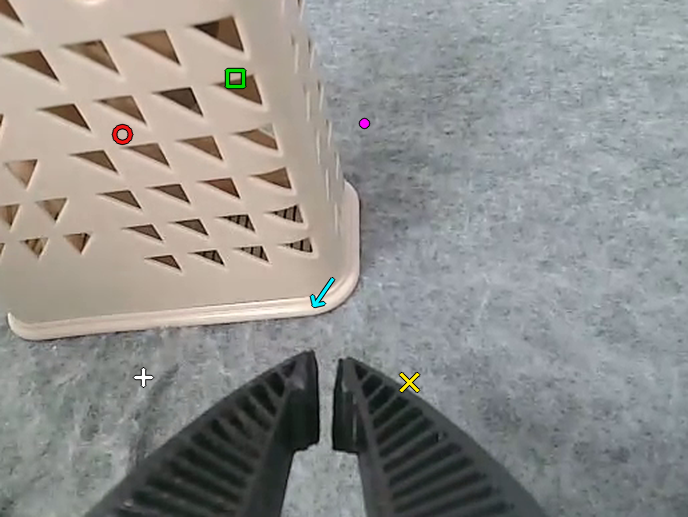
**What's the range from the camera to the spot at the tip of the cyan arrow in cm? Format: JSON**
{"answer_cm": 21.9}

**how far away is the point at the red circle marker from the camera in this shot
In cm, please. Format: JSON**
{"answer_cm": 16.3}

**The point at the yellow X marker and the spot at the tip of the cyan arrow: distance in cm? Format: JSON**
{"answer_cm": 4.5}

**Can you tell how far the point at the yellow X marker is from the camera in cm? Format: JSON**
{"answer_cm": 19.9}

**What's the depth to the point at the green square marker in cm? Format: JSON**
{"answer_cm": 14.8}

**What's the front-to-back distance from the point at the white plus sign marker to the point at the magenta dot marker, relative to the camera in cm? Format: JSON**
{"answer_cm": 6.3}

